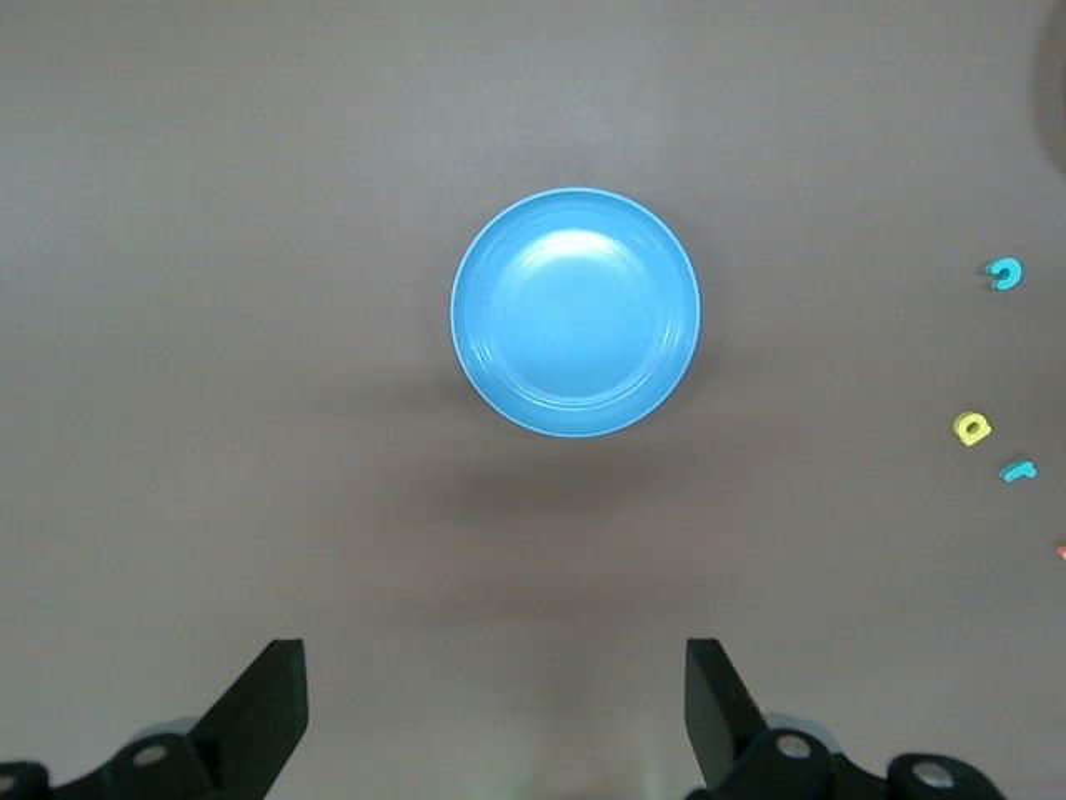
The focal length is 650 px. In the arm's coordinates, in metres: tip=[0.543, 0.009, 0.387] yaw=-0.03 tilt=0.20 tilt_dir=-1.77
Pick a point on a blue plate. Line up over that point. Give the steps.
Blue plate: at (575, 310)
Going straight down, the gripper lands at: (540, 352)
Offset right in the image ~ 0.029 m
Offset up in the image ~ 0.033 m
Image right, in the arm's axes = (cos(yaw), sin(yaw)) = (cos(-0.03), sin(-0.03)) = (1.000, -0.030)
Image up, in the arm's axes = (-sin(yaw), cos(yaw)) = (0.030, 1.000)
Move = offset right * image right + offset up * image up = 0.029 * (1.000, -0.030) + 0.033 * (0.030, 1.000) = (0.030, 0.032) m
Target = tip + move = (0.543, 0.009) + (0.030, 0.032) = (0.573, 0.041) m
Length of the move = sqrt(0.030**2 + 0.032**2) = 0.044 m
Lined up before the move (within 0.02 m)? 0.044 >= 0.02, so no
